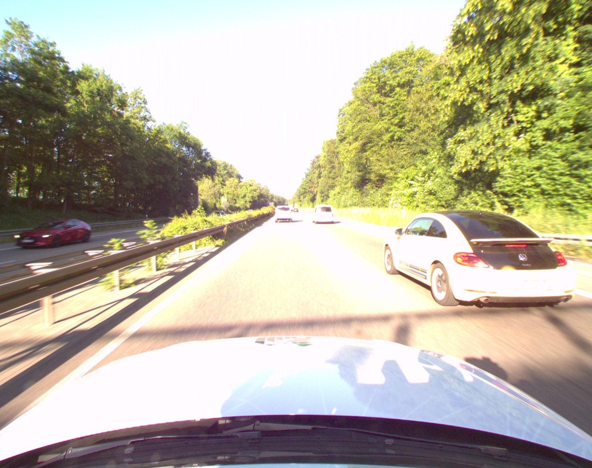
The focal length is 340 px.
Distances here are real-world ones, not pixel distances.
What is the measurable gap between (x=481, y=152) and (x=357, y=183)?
32.8m

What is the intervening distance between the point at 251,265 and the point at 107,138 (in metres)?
32.4

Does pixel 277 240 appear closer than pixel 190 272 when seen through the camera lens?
No

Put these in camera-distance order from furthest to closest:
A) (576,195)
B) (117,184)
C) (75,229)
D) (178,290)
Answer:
(117,184) > (75,229) > (576,195) > (178,290)

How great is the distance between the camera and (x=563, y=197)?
579 inches

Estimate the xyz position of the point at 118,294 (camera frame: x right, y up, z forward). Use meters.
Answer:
(-3.37, -1.11, 6.40)

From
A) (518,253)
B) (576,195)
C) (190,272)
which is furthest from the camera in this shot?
(576,195)

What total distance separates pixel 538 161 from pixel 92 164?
39.0 metres

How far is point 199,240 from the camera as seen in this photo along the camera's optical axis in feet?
47.2

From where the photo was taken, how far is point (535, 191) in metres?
16.3

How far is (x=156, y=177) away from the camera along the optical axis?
146 feet

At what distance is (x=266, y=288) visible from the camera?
6.75 meters

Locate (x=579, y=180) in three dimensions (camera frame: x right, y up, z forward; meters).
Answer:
(11.05, 2.11, 13.91)

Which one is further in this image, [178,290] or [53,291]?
[178,290]

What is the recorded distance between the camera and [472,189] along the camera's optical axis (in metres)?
21.4

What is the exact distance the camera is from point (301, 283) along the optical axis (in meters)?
7.07

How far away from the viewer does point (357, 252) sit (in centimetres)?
1200

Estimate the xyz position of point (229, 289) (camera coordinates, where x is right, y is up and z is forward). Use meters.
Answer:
(-1.28, -1.02, 6.55)

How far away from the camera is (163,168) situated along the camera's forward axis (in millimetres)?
46852

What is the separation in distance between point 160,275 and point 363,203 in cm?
4350

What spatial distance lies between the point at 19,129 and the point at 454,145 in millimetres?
33049

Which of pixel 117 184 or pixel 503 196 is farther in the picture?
pixel 117 184

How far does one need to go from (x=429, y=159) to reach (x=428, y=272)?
21936mm
